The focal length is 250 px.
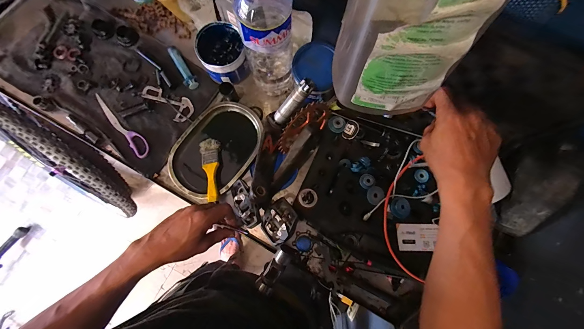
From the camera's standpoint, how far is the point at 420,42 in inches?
3.69

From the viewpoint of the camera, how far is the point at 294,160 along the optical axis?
0.504m

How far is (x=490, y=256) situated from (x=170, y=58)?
0.691m

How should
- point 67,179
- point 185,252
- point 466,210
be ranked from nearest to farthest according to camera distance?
point 466,210 < point 185,252 < point 67,179

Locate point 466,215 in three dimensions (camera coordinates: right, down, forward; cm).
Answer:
(20.9, 6.1, 30.4)

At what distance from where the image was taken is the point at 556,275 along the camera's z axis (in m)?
0.403

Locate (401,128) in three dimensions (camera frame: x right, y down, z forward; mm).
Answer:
(225, -75, 524)

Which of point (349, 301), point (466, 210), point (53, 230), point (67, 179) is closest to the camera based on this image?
point (466, 210)

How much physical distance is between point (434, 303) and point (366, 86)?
31.7 centimetres

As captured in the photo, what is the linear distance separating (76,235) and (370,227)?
1622 millimetres

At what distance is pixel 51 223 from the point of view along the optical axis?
1.352 metres

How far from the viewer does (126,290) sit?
1.211 ft

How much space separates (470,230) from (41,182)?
1.940 m

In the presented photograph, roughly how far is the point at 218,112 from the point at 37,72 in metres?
0.434

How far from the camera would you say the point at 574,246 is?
40.0 centimetres

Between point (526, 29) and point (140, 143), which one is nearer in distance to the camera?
point (526, 29)

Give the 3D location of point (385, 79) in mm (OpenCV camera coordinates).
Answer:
(43, -39, 118)

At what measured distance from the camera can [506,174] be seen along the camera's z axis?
1.517 ft

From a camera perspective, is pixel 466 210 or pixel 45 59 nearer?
pixel 466 210

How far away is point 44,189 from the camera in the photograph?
140.0cm

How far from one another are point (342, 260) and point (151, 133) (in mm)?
506

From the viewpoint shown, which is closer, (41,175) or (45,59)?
(45,59)

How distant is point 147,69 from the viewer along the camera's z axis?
0.599 meters
